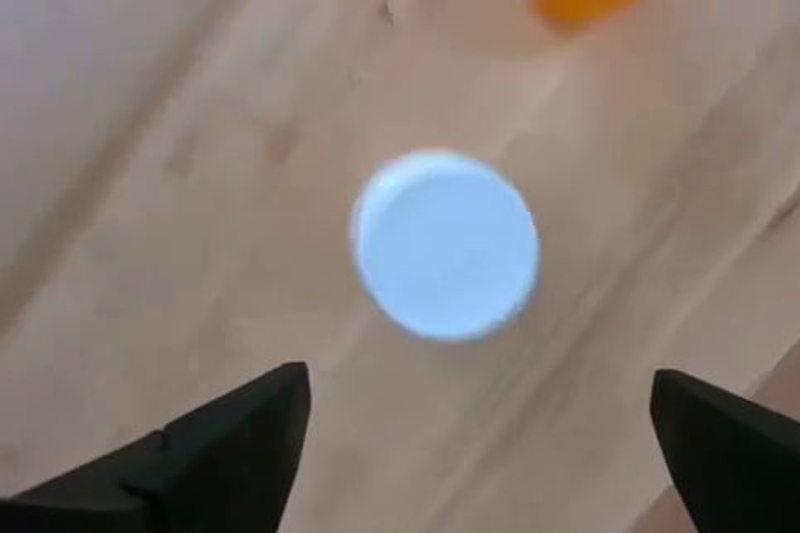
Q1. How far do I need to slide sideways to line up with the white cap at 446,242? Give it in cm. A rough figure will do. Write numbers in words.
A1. One centimetre left.

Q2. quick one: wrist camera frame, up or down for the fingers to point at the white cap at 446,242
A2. Up.

